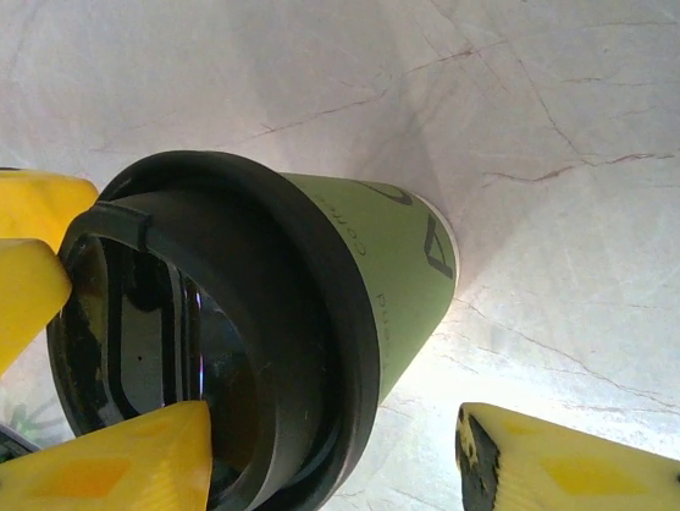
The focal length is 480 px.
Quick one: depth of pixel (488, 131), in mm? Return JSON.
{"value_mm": 175}
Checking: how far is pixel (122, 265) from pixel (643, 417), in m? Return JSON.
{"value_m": 0.168}
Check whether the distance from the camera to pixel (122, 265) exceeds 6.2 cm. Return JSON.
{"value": true}
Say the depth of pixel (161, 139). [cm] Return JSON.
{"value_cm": 27.0}
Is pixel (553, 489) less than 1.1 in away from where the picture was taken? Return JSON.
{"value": false}
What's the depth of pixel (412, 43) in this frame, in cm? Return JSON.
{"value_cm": 18.6}
